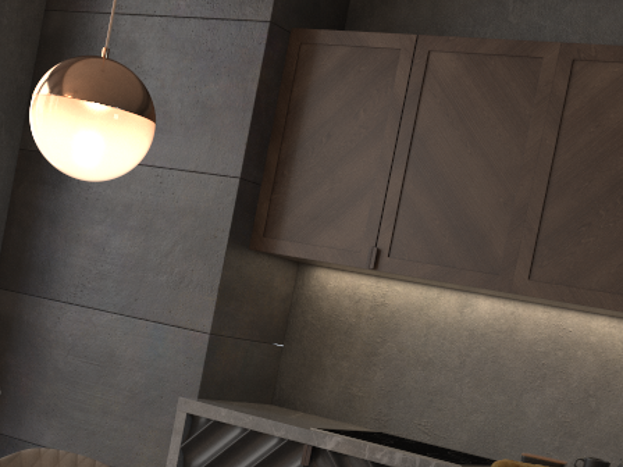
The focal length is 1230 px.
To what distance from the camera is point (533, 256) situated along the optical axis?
13.7ft

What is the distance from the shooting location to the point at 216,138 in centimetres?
482

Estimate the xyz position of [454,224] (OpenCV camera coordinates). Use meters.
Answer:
(0.50, -0.03, 4.35)

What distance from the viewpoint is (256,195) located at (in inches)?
190

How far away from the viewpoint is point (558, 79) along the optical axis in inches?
166

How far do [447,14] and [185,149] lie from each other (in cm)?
115

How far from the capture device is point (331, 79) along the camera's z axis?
4.74 m

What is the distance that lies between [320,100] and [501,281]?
1057mm

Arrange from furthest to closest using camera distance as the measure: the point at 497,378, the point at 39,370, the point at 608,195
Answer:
1. the point at 39,370
2. the point at 497,378
3. the point at 608,195

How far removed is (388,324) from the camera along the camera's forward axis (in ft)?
15.8

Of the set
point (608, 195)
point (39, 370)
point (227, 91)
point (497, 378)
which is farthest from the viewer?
point (39, 370)

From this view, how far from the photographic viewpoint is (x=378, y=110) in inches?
181

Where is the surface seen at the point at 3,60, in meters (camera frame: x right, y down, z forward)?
(-1.27, -0.70, 5.28)

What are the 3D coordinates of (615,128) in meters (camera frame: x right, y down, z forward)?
(1.00, -0.34, 4.08)

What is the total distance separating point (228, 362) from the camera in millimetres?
4799

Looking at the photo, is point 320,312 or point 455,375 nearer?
point 455,375

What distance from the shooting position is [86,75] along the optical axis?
237 cm

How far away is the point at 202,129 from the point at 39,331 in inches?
44.0

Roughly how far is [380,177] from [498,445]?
3.55 feet

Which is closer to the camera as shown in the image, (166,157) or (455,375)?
(455,375)

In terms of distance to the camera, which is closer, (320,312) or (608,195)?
(608,195)

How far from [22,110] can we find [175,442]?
5.57ft

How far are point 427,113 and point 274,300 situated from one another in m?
1.04
